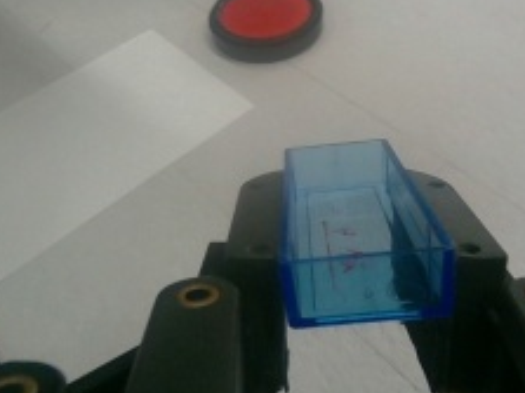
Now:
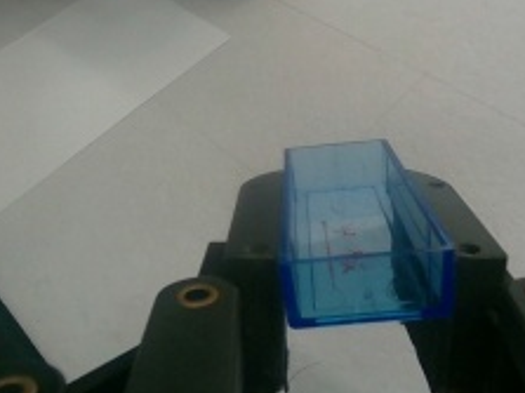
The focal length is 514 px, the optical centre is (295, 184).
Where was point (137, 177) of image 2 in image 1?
[152, 248]
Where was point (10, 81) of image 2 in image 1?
[30, 133]
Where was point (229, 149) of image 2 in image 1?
hidden
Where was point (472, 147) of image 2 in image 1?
hidden
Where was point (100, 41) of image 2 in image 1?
[123, 98]
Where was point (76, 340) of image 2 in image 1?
out of view
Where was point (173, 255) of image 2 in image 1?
hidden
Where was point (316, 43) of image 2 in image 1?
[340, 120]
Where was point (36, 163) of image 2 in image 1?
[50, 224]
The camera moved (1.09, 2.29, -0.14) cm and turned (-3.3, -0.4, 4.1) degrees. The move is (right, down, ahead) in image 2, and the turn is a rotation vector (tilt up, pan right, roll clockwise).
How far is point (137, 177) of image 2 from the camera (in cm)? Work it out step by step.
Match in image 1: (152, 248)
Lens distortion: small
With the camera's turn undone = (152, 248) rotated by (3.3, 0.4, -4.1) degrees = (161, 228)
Disparity in y = 228 - 177 = 51 px
Pixels from centre = 228 - 184 = 44 px
Depth = (focal length * move down - pixels from centre * move ahead) / disparity = (514 * 2.29 - 44 * (-0.14)) / 51 = (1177.06 - (-6.16)) / 51 = 1183.22 / 51 = 23.2 cm
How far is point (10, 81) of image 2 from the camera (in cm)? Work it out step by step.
Match in image 1: (30, 133)
Lens distortion: small
With the camera's turn undone = (30, 133) rotated by (3.3, 0.4, -4.1) degrees = (29, 122)
Disparity in y = 122 - 81 = 41 px
Pixels from centre = 122 - 184 = -62 px
Depth = (focal length * move down - pixels from centre * move ahead) / disparity = (514 * 2.29 - (-62) * (-0.14)) / 41 = (1177.06 - 8.68) / 41 = 1168.38 / 41 = 28.5 cm
